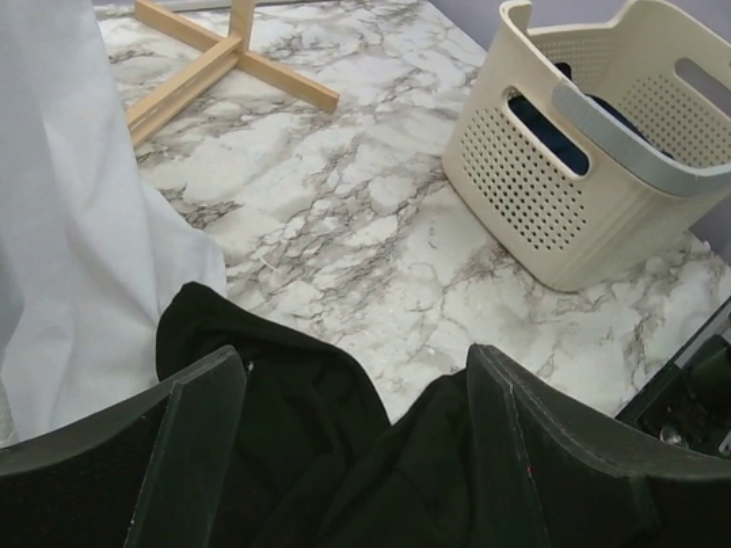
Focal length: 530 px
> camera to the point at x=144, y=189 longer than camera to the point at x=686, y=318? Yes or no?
No.
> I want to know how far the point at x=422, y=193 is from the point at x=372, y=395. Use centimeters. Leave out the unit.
27.4
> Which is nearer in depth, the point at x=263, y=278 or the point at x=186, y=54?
point at x=263, y=278
